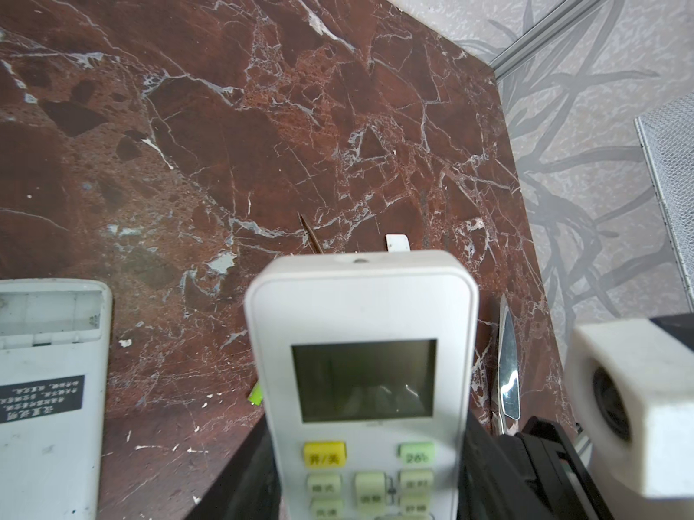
(1) Can you measure the held remote near column 361, row 359 to point column 415, row 409?
Solution: 21 mm.
(2) i need the depth for point column 224, row 484
(A) 42 mm
(B) 17 mm
(C) 26 mm
(D) 68 mm
Solution: (D) 68 mm
(3) How far into the scene is point column 145, row 30, counting from the camera?
(A) 2225 mm
(B) 253 mm
(C) 522 mm
(D) 1077 mm
Solution: (B) 253 mm
(4) Estimate the real-world distance between point column 656, row 297 and point column 69, row 251.
(A) 736 mm
(B) 354 mm
Solution: (A) 736 mm
(5) In terms of distance from the camera, does the held remote near column 361, row 359 exceed point column 172, row 442?
(A) No
(B) Yes
Solution: (A) No
(6) Which is the closer of the two, point column 656, row 297 or point column 242, row 225?
(A) point column 656, row 297
(B) point column 242, row 225
Solution: (B) point column 242, row 225
